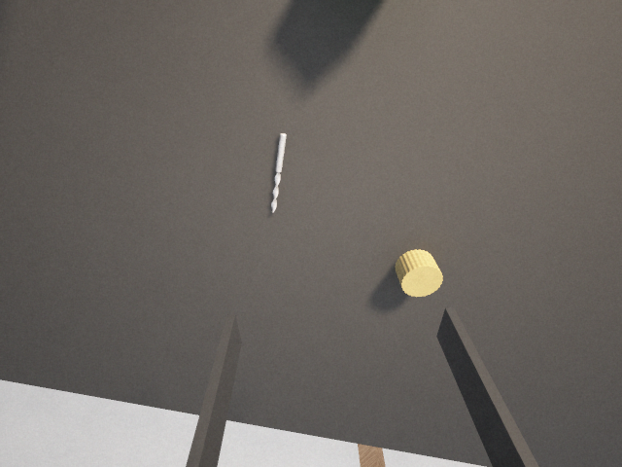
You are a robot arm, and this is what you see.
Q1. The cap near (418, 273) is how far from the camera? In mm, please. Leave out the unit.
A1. 230

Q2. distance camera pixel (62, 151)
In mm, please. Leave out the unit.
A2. 198

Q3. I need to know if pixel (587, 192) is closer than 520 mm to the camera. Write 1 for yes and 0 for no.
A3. 1

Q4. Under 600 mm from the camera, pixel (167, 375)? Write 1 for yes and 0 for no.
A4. 1

